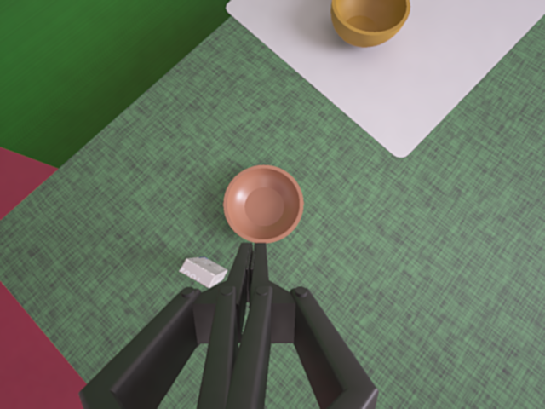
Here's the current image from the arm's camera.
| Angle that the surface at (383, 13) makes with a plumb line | 47° |
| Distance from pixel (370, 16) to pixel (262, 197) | 30.5 cm |
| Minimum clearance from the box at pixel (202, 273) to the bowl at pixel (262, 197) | 4.0 cm |
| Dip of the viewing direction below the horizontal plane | 79° |
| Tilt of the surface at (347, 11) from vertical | 52° |
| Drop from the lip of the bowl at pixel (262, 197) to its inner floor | 2.0 cm |
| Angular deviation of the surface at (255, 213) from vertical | 90° |
